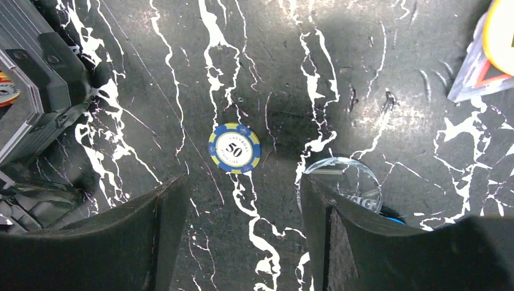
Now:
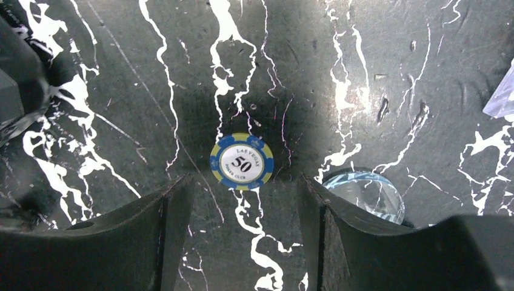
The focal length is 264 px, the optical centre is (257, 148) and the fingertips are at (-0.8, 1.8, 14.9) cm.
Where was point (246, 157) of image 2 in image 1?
[237, 143]
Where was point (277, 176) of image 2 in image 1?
[265, 161]
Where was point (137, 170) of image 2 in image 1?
[154, 155]
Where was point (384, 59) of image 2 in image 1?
[346, 53]
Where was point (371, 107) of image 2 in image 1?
[340, 96]
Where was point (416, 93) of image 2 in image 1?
[380, 82]
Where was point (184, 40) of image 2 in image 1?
[184, 48]
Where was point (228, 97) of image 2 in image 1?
[220, 92]
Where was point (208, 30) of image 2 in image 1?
[201, 39]
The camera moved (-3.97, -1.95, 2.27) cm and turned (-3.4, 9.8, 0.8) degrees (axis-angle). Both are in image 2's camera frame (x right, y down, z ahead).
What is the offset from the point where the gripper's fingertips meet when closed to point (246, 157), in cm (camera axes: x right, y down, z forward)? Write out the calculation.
Match in image 1: (237, 143)
Lens distortion: small
With the camera's turn undone = (237, 143) rotated by (3.4, -9.8, -0.8) degrees = (190, 128)
Shift in x = 190 - 246 = -56 px
Pixels from centre = 190 - 257 = -67 px
Depth = (focal length * move right - pixels from centre * move ahead) / shift = (264 * (-3.97) - (-67) * 2.27) / (-56) = (-1048.08 - (-152.09)) / (-56) = -895.99 / (-56) = 16.0 cm
Right of the camera = (x - centre x) * depth / focal length = (246 - 257) * 16.0 / 264 = -0.7 cm
Down from the camera = (y - centre y) * depth / focal length = (157 - 148) * 16.0 / 264 = 0.5 cm
From the fingertips = (right, down, depth) - fingertips = (-0.7, 0.5, 16.0) - (-0.8, 1.8, 14.9) = (0.1, -1.3, 1.1) cm
Would the fingertips close on that exact spot? no
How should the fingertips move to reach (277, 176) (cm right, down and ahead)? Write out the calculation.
Match in image 1: (265, 161)
Lens distortion: small
With the camera's turn undone = (265, 161) rotated by (3.4, -9.8, -0.8) degrees = (220, 146)
Shift in x = 220 - 277 = -57 px
Pixels from centre = 220 - 257 = -37 px
Depth = (focal length * move right - pixels from centre * move ahead) / shift = (264 * (-3.97) - (-37) * 2.27) / (-57) = (-1048.08 - (-83.99)) / (-57) = -964.09 / (-57) = 16.9 cm
Right of the camera = (x - centre x) * depth / focal length = (277 - 257) * 16.9 / 264 = 1.3 cm
Down from the camera = (y - centre y) * depth / focal length = (176 - 148) * 16.9 / 264 = 1.8 cm
From the fingertips = (right, down, depth) - fingertips = (1.3, 1.8, 16.9) - (-0.8, 1.8, 14.9) = (2.1, 0.0, 2.0) cm
Would the fingertips close on that exact spot? maybe
